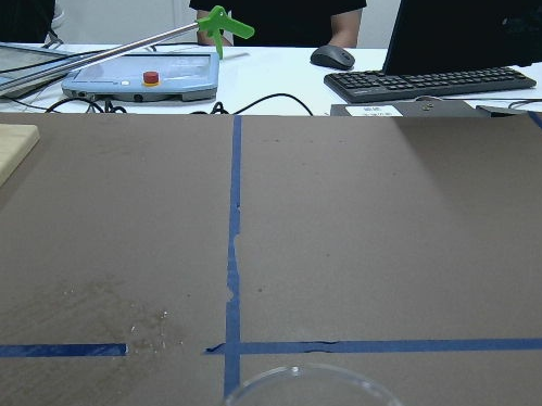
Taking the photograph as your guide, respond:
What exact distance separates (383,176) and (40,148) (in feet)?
1.266

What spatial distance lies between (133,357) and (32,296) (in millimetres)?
103

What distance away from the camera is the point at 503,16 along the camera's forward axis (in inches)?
28.61

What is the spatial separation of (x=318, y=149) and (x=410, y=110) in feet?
0.889

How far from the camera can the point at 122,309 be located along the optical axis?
362 mm

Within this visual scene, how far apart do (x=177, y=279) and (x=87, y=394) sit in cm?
11.4

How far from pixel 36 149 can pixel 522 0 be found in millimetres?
678

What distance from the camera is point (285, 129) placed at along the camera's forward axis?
637mm

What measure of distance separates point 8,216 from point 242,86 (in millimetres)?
675

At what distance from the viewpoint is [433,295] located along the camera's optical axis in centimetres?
38.8

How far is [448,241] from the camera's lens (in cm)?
45.0

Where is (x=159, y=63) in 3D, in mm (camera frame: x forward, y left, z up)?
(1071, 237, 295)

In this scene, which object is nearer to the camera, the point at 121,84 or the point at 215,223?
the point at 215,223

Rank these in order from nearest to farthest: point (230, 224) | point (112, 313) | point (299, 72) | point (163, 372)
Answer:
1. point (163, 372)
2. point (112, 313)
3. point (230, 224)
4. point (299, 72)

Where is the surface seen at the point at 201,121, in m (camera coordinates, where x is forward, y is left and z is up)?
(0.651, 0.090, 0.106)

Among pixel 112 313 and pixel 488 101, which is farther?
pixel 488 101

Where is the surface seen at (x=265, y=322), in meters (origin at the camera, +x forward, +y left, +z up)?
(0.357, 0.004, -0.086)

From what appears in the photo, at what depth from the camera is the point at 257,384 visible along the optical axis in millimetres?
271

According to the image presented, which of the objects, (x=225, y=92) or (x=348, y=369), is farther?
(x=225, y=92)

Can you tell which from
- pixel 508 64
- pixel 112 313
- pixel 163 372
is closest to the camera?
pixel 163 372

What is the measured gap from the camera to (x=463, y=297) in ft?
1.275

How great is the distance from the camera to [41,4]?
1.528 metres

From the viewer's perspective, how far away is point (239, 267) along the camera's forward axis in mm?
408
